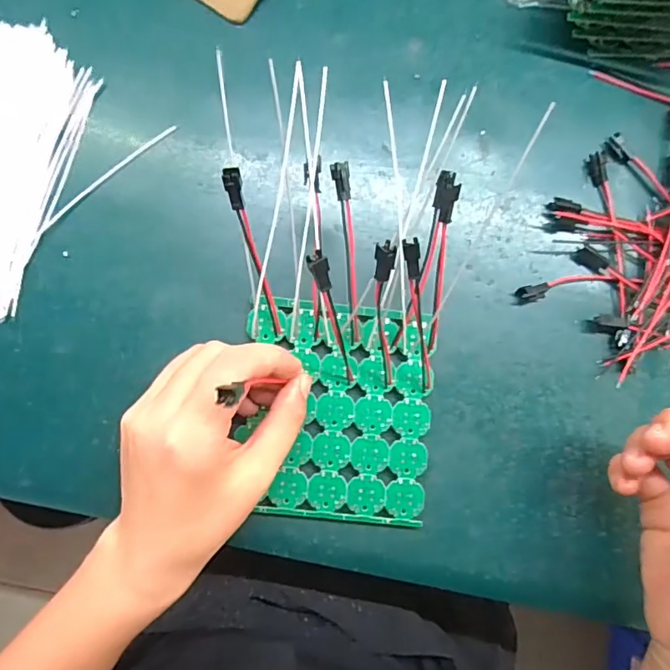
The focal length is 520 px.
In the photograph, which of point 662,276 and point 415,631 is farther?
point 415,631

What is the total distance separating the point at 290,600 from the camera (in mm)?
375

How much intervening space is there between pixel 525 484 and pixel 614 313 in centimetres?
11.6

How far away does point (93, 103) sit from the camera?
1.017 feet

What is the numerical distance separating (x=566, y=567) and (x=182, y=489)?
0.744 feet

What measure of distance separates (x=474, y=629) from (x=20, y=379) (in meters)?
0.394

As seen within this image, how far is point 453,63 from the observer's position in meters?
0.326

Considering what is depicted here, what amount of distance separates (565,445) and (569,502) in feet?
0.106

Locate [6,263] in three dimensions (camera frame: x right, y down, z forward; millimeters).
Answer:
(-187, -41, 298)

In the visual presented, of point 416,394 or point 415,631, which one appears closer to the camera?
point 416,394

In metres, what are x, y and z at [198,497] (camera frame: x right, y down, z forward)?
(-0.061, 0.072, 0.232)

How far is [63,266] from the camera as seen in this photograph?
0.303 metres

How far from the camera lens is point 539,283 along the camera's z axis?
31.4 centimetres

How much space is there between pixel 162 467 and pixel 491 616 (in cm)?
36.6

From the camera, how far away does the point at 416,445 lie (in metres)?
0.295

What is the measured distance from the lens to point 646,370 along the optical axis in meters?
0.313

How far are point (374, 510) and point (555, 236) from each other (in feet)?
0.648

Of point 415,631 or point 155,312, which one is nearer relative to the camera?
point 155,312

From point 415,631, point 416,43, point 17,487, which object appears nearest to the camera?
point 17,487

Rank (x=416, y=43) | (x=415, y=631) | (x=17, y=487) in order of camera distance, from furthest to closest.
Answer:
(x=415, y=631)
(x=416, y=43)
(x=17, y=487)

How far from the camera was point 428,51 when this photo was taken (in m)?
0.324

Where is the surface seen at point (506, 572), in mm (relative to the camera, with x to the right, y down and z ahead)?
(99, 137, 300)

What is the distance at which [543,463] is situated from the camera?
0.307 m
